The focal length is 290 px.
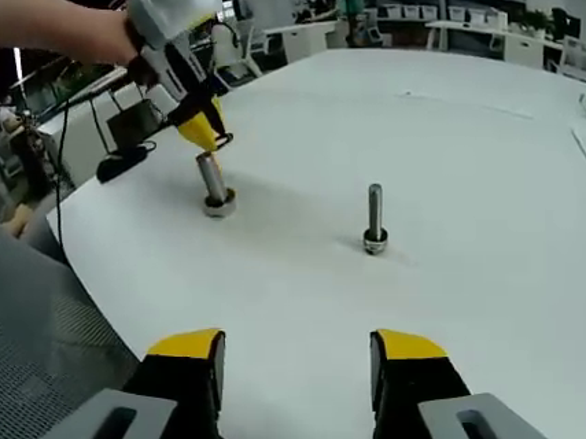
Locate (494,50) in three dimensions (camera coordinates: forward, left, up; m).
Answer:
(2.856, -2.925, 2.377)

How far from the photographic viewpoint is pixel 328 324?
19.1 centimetres

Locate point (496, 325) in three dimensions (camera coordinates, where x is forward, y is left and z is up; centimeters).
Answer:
(15.5, -14.1, -7.5)

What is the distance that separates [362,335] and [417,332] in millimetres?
38

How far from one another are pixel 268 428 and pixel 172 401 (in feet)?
0.366

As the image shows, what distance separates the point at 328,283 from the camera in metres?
0.218

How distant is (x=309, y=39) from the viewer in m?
2.963

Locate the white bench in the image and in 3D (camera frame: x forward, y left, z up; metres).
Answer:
[486, 154], at (0.307, -0.250, 0.081)

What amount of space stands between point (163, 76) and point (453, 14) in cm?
506.1

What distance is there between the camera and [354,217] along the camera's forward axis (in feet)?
0.881

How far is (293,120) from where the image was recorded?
0.484 meters

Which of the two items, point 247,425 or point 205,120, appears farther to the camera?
point 205,120

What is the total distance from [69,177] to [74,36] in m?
2.371

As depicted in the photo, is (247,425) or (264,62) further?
(264,62)

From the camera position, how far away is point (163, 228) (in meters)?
0.313

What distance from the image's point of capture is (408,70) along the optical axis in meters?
0.651

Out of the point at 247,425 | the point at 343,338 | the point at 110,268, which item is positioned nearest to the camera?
the point at 247,425

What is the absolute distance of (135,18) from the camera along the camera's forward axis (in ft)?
0.605
